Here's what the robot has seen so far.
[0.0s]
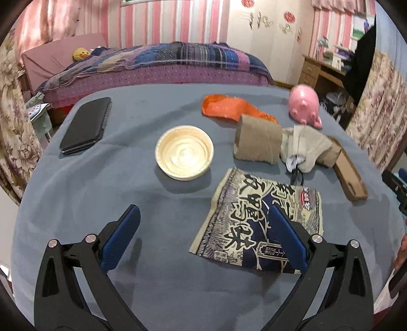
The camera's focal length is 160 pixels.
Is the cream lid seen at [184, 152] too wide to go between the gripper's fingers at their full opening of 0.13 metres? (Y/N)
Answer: N
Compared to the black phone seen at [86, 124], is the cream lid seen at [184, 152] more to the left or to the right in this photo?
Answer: right
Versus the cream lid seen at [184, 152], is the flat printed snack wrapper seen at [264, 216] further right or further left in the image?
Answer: right
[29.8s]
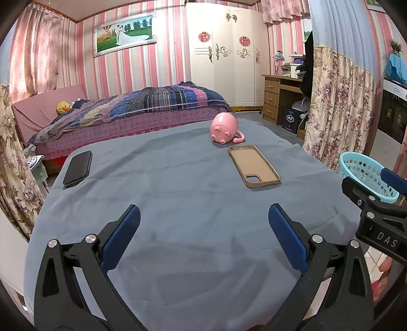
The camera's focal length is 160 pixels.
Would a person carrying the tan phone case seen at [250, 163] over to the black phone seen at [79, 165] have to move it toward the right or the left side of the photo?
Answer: left
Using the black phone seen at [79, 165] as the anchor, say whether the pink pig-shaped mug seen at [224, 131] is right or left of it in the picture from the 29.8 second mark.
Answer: right
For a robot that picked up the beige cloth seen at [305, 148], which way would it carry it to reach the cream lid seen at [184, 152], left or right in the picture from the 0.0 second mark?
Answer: left
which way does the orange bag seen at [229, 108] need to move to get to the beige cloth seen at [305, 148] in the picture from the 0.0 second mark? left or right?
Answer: right
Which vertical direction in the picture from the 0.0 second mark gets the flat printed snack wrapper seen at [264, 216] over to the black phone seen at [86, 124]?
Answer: up
